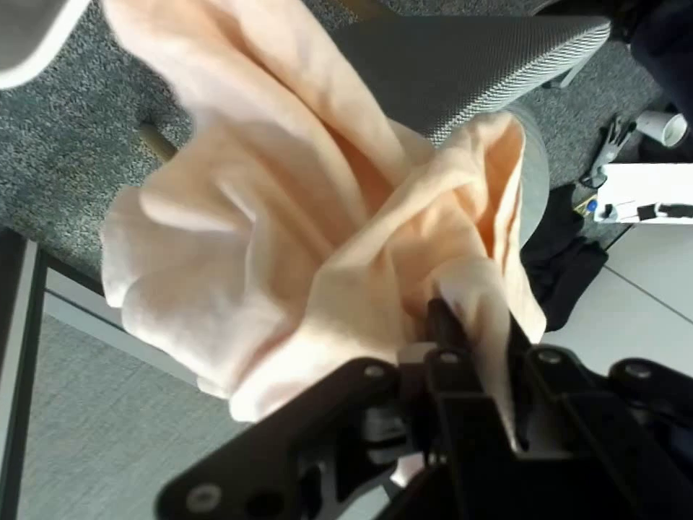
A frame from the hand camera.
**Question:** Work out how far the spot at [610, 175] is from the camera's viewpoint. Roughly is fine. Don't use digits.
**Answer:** One hundred fifty-seven centimetres.

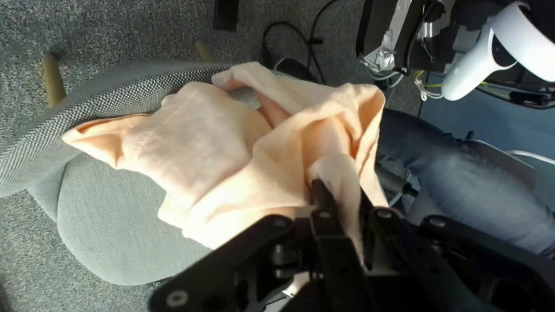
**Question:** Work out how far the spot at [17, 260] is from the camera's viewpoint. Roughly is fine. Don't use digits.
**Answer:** One hundred one centimetres.

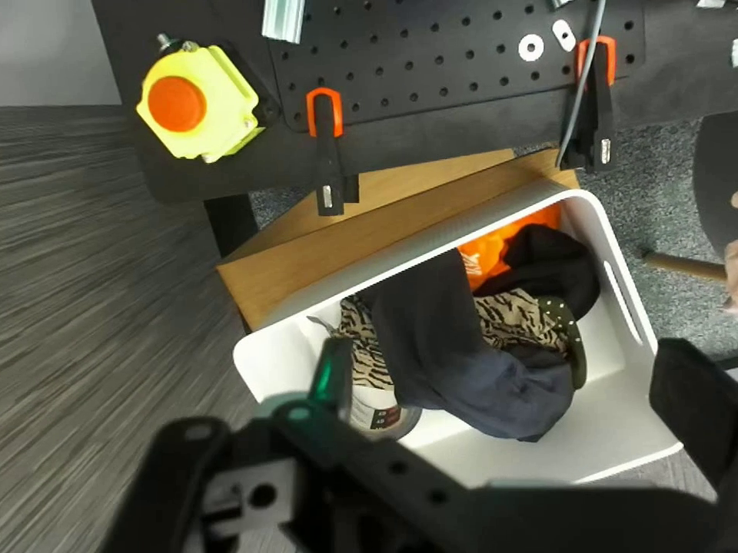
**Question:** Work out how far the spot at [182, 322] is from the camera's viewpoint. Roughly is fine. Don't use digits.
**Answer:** Ninety-four centimetres.

